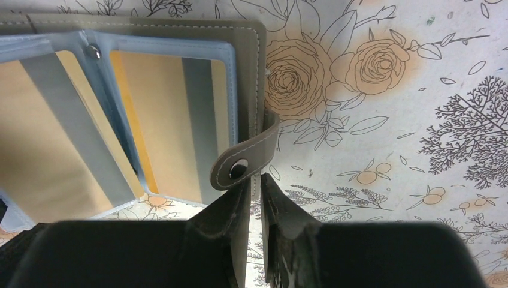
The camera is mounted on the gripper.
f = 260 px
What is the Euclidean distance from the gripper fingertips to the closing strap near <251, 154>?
Approximately 1.3 in.
